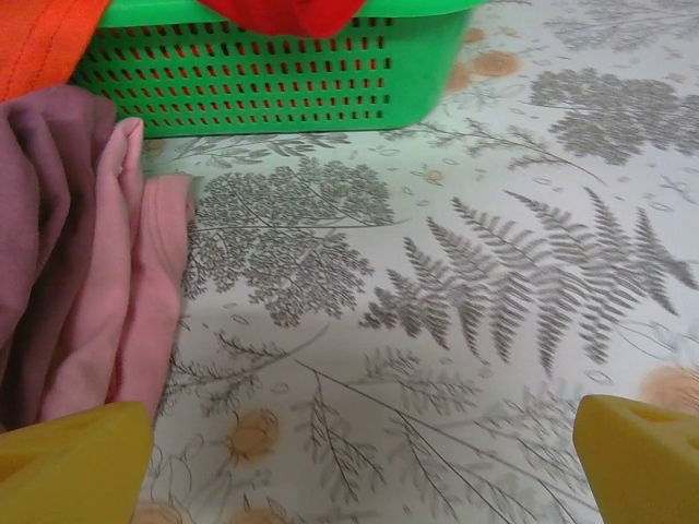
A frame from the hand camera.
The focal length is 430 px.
To line the hand up with the green basket seen at column 274, row 76, how far left or right, and how far up or down, in inches? Positive means right and up. -1.7, +2.5
Estimate the vertical offset, in the gripper's own frame, from the end-effector axis to the maroon shirt seen at column 44, row 218. In inches, please. Use signs: + is up. +0.8
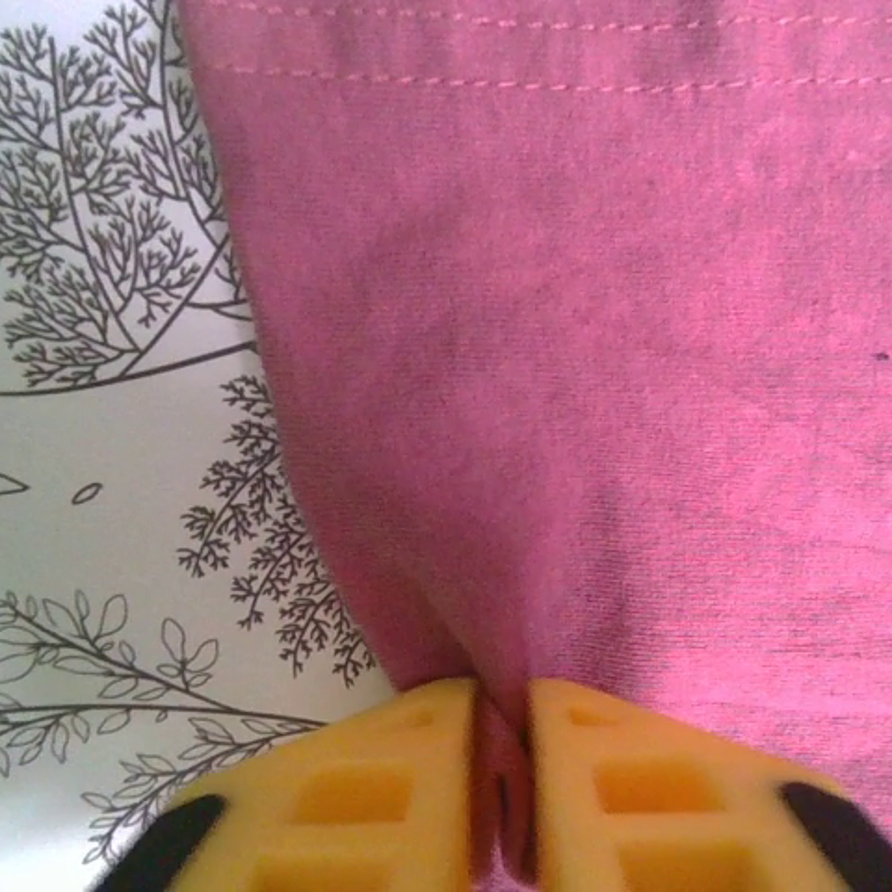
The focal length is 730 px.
To line the hand up with the maroon shirt seen at column 669, row 372, how far left or right, and how far up or down, in inches? Use signs: + is right and up. +0.8, +1.6
